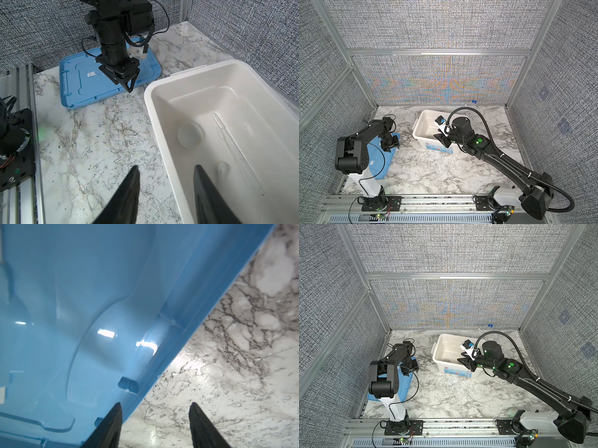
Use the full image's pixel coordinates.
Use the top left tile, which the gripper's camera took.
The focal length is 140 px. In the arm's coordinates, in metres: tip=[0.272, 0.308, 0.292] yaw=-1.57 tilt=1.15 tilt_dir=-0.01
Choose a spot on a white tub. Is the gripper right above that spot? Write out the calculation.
White tub: pixel (212, 66)
Where the gripper would land: (162, 203)
Error right in the picture ≈ 0.102 m
Error up in the picture ≈ 0.211 m
Picture right, in the arm's axes = (cos(yaw), sin(yaw)) = (cos(-1.57), sin(-1.57)) = (0.001, -1.000)
Picture up, in the arm's axes = (-sin(yaw), cos(yaw)) = (1.000, 0.001)
Move = error right × picture right + error up × picture up = 0.102 × (0.001, -1.000) + 0.211 × (1.000, 0.001) = (0.211, -0.102) m
New position = tip + move = (0.272, 0.308) + (0.211, -0.102) = (0.483, 0.206) m
Distance to move = √(0.211² + (-0.102)²) = 0.234 m
Lined up (within 0.02 m)? 0.234 ≥ 0.02, so no
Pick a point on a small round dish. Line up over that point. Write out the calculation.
Small round dish: pixel (189, 135)
Where the gripper would land: (162, 203)
Error right in the picture ≈ 0.074 m
Error up in the picture ≈ 0.143 m
Picture right, in the arm's axes = (cos(yaw), sin(yaw)) = (cos(-1.57), sin(-1.57)) = (0.001, -1.000)
Picture up, in the arm's axes = (-sin(yaw), cos(yaw)) = (1.000, 0.001)
Move = error right × picture right + error up × picture up = 0.074 × (0.001, -1.000) + 0.143 × (1.000, 0.001) = (0.143, -0.074) m
New position = tip + move = (0.272, 0.308) + (0.143, -0.074) = (0.415, 0.234) m
Distance to move = √(0.143² + (-0.074)²) = 0.161 m
Lined up before the move (within 0.02 m)? 0.161 ≥ 0.02, so no
